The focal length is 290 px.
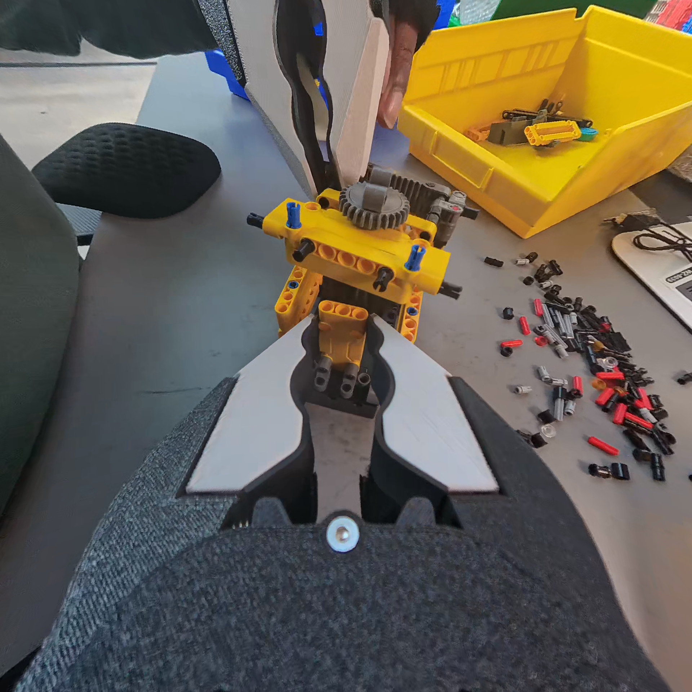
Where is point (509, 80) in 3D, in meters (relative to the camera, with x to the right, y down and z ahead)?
(0.208, -0.338, 0.370)

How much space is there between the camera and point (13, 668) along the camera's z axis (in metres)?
0.12

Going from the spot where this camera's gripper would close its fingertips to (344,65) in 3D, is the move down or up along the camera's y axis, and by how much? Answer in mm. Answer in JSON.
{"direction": "up", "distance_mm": 96}

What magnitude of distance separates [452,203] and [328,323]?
0.272 feet

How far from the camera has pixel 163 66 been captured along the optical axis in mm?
465

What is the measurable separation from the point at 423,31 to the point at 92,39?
267 mm

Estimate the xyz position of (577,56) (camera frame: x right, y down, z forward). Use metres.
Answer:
(0.307, -0.385, 0.386)

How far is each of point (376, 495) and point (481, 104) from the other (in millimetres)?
472

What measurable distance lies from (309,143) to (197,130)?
34.6 cm

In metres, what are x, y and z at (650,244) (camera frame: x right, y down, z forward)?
(0.300, -0.100, 0.286)

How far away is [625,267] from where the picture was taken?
276 mm

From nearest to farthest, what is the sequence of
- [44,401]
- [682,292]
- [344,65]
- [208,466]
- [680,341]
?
[208,466]
[344,65]
[44,401]
[680,341]
[682,292]

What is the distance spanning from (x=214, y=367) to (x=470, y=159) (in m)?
0.30

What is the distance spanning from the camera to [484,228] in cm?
29.7

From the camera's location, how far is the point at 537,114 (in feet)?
1.18

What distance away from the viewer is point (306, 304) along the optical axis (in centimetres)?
16.2

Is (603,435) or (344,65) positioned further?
(603,435)

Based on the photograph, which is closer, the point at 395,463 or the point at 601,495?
the point at 395,463

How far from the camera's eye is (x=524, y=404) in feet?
0.66

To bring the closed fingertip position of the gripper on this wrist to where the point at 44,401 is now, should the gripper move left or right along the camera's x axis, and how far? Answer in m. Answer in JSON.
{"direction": "left", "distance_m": 0.185}

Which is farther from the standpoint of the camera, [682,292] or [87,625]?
[682,292]

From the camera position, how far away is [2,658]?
12.9 centimetres

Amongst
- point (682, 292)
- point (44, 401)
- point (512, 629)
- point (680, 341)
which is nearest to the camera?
point (512, 629)

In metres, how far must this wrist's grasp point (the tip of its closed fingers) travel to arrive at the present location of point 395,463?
0.09

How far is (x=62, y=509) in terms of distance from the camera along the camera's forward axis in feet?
0.52

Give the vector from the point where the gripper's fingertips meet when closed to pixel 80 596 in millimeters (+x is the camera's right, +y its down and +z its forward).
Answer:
(-43, 55, -105)

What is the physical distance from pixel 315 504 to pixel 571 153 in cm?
49.8
